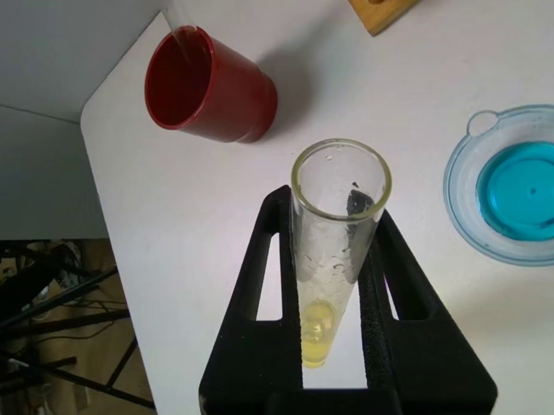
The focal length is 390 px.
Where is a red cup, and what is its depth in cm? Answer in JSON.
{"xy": [210, 92], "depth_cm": 28.4}
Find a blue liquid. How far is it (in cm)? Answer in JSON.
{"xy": [535, 186], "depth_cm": 24.5}
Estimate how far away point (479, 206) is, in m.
0.261
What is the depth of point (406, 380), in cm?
6.9
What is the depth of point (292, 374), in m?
0.072
